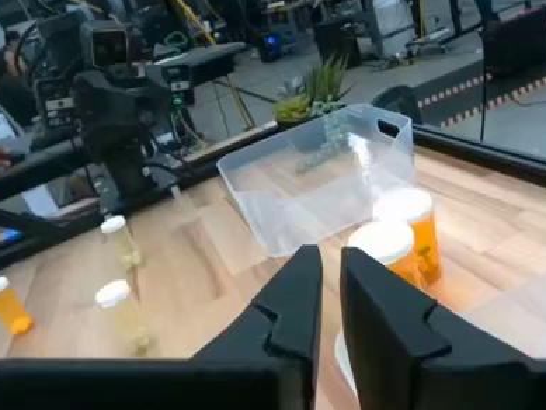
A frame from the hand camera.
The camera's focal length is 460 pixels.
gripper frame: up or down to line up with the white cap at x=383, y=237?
down

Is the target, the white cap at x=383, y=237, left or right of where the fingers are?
right

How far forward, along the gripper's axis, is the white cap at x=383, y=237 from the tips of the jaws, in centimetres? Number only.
18.3

